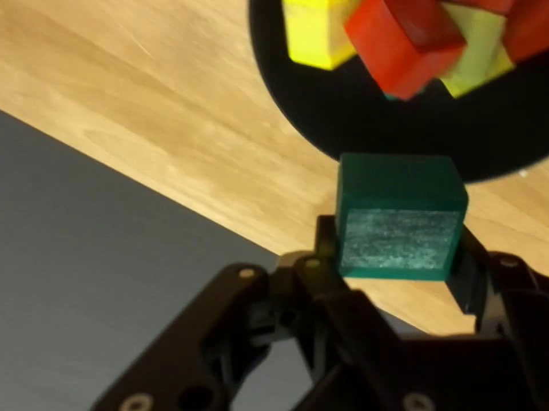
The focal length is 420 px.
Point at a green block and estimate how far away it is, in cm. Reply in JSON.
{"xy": [403, 196], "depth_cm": 13.2}
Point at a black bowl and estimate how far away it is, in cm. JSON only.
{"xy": [500, 127], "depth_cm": 23.4}
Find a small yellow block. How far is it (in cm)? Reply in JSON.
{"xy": [319, 43], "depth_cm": 20.6}
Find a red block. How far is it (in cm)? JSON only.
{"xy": [403, 32], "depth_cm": 17.8}
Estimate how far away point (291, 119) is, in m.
0.224
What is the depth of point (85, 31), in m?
0.313
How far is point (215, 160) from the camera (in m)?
0.383
